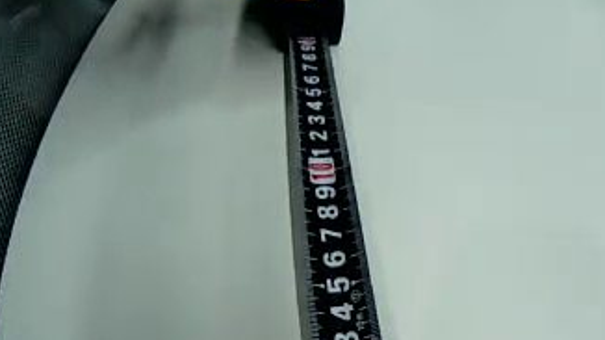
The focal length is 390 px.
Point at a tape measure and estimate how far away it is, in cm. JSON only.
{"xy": [340, 322], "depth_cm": 13.1}
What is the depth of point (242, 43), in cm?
22.4
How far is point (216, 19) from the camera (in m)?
0.24
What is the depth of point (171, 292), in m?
0.15
